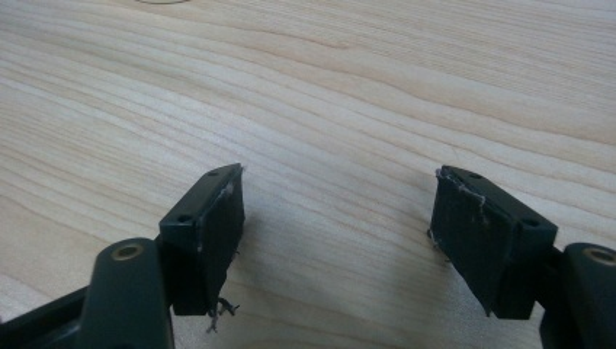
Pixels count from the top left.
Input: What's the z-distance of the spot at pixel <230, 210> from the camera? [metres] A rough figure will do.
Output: ~0.08 m
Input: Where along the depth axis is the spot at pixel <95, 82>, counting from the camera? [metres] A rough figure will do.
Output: ~0.14 m
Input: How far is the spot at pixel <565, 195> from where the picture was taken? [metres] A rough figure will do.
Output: ~0.11 m
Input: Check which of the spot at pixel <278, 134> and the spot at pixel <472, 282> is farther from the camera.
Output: the spot at pixel <278, 134>
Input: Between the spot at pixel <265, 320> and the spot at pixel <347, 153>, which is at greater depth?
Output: the spot at pixel <347, 153>
